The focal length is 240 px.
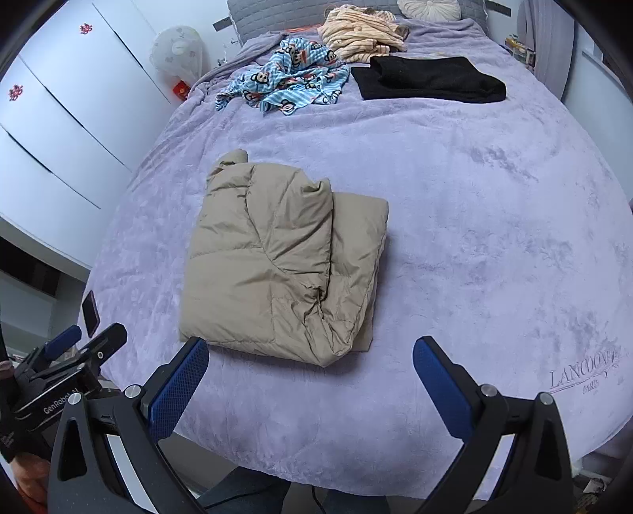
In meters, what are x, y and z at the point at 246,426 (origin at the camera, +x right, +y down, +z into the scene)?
(-0.092, 0.222, 0.280)

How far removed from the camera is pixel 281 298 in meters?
0.280

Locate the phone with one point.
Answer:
[90, 310]

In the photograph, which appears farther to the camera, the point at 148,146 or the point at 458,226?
the point at 148,146

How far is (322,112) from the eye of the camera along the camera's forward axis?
53.2cm

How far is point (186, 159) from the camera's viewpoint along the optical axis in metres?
0.622

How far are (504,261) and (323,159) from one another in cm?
40.7

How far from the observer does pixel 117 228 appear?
1.990ft

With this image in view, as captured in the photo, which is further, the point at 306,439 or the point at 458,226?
the point at 458,226

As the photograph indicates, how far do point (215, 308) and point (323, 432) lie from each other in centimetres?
21.4

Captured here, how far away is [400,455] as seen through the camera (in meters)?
0.232

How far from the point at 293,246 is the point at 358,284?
90 millimetres

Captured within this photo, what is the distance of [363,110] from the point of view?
0.502m

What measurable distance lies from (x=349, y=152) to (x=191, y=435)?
61.7cm

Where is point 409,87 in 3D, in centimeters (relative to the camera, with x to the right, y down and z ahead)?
(27.8, -51.0, 50.1)

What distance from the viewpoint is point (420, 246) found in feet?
1.151

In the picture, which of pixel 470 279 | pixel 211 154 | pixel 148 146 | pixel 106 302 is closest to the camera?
pixel 470 279

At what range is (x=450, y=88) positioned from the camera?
47.1cm
